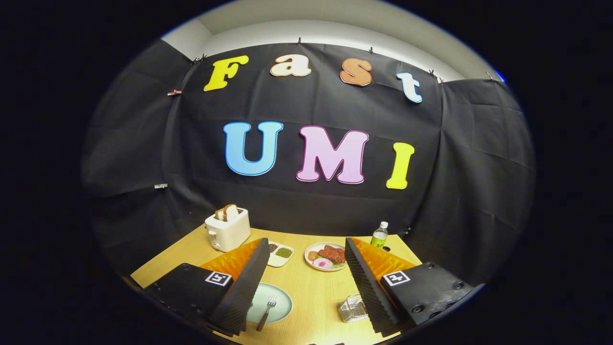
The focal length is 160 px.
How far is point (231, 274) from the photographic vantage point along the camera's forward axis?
0.07m

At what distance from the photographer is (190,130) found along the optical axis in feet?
2.26

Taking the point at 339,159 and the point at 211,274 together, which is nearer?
the point at 211,274

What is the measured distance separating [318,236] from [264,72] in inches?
42.25

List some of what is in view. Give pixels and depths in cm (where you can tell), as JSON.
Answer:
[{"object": "green bottle", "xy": [379, 235], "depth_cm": 51.5}, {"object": "small divided dish", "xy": [279, 253], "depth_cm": 58.4}, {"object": "wooden table", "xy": [312, 297]}, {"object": "white toaster", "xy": [227, 229], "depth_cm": 53.1}]

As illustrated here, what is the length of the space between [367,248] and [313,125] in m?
0.69

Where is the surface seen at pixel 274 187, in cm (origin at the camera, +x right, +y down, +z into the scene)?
(-18.0, 4.7, 76.4)

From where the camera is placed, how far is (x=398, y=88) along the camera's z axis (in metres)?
0.66

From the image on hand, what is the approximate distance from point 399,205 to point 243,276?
0.92 meters

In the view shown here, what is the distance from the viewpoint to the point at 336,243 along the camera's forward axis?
665mm

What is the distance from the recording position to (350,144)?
720mm

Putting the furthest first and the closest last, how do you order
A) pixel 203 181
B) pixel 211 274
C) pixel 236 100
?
pixel 203 181
pixel 236 100
pixel 211 274

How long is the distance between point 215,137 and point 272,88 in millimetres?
419

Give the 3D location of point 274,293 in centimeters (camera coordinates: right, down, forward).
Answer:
(-11.0, 40.6, 34.6)

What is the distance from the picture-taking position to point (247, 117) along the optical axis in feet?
2.25

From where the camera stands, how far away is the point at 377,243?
1.684 ft

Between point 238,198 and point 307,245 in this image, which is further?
point 238,198

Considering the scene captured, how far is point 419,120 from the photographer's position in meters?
0.70
